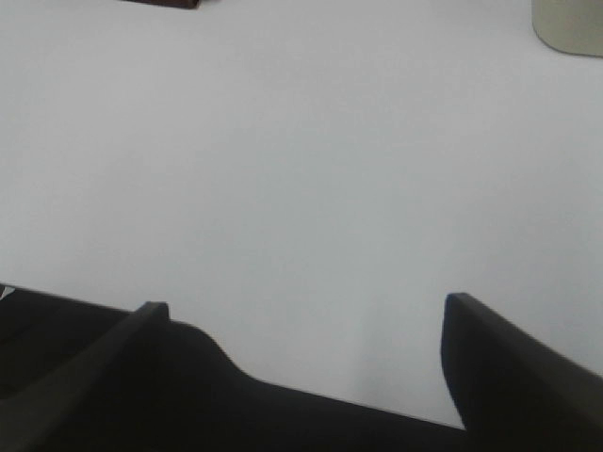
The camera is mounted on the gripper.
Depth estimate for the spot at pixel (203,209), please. 36 centimetres
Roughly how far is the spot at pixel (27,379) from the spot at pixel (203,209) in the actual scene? 16 centimetres
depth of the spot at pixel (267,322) 32 centimetres
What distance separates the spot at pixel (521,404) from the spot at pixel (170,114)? 35 centimetres
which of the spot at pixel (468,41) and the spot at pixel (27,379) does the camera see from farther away The spot at pixel (468,41)
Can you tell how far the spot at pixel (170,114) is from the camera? 39 centimetres
